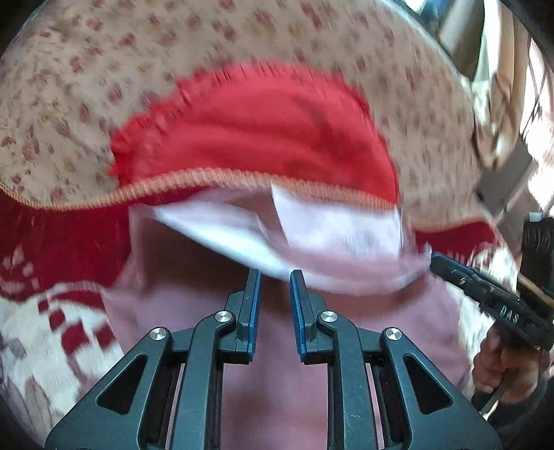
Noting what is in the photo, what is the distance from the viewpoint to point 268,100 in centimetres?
18.5

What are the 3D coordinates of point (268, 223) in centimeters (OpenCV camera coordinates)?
(-0.5, -0.2, 16.0)

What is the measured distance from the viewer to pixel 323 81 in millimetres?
224

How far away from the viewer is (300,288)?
103mm

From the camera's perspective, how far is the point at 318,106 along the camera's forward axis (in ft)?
0.66

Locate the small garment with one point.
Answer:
(277,346)

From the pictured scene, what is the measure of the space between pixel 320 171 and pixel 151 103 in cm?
23.2

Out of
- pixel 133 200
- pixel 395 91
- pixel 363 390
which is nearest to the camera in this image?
pixel 363 390

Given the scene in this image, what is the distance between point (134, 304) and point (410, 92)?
1.885 ft

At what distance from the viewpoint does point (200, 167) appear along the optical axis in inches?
6.80

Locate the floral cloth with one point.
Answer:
[69,87]

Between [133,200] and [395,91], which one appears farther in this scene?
[395,91]

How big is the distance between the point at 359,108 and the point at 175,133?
0.23m

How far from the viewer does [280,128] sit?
0.19 meters

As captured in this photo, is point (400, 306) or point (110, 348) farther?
point (400, 306)

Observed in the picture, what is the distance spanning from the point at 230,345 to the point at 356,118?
10.39 inches

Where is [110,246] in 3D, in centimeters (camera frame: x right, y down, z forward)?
(-14.9, 1.8, 15.3)

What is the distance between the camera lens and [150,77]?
0.667 feet

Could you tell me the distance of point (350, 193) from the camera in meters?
0.21
